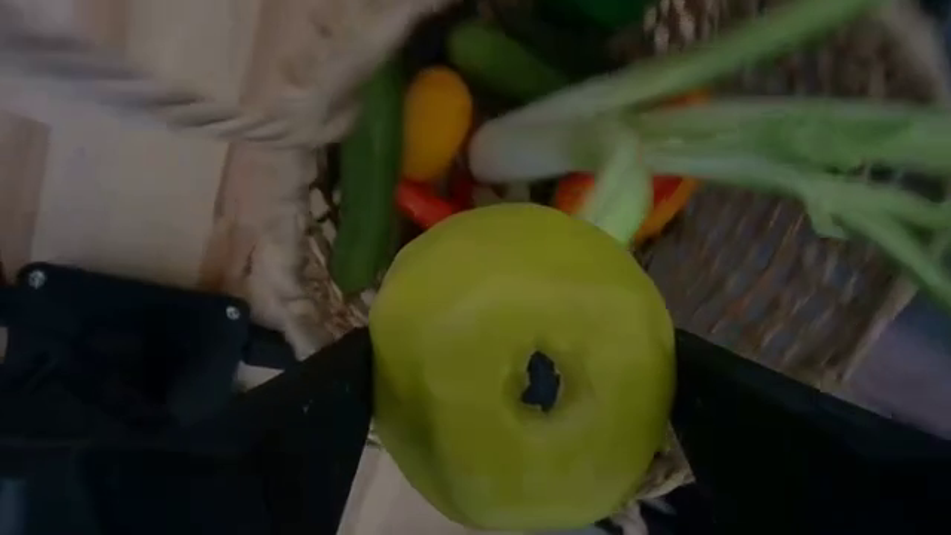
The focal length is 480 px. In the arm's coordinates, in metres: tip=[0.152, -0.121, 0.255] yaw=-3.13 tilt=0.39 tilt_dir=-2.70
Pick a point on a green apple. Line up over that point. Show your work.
Green apple: pixel (520, 364)
Where the gripper would land: (523, 355)
Gap right in the picture ~ -0.010 m
Gap up in the picture ~ 0.007 m
Picture right, in the arm's axes = (cos(yaw), sin(yaw)) = (cos(-3.13), sin(-3.13)) = (-1.000, -0.012)
Picture up, in the arm's axes = (-sin(yaw), cos(yaw)) = (0.012, -1.000)
Move = gap right * picture right + gap up * picture up = -0.010 * (-1.000, -0.012) + 0.007 * (0.012, -1.000) = (0.010, -0.007) m
Target = tip + move = (0.152, -0.121) + (0.010, -0.007) = (0.162, -0.128) m
Distance to move = sqrt(0.010**2 + (-0.007)**2) = 0.012 m
Lined up before the move (within 0.02 m)? 0.012 < 0.02, so yes
